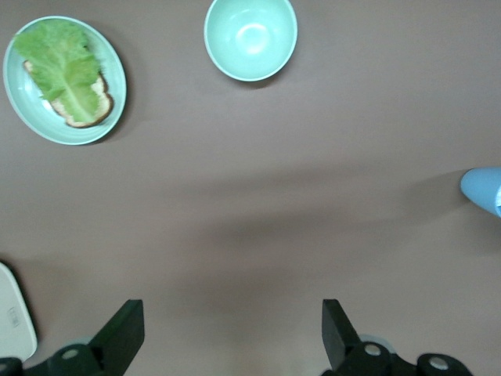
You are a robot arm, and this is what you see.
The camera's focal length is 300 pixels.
The up/down offset of the pale green bowl at (249, 34) from the tool axis, in the end effector's frame, is 11.1 inches up.
To be level with the pale green bowl at (249, 34), the gripper must still advance 13.5 inches.
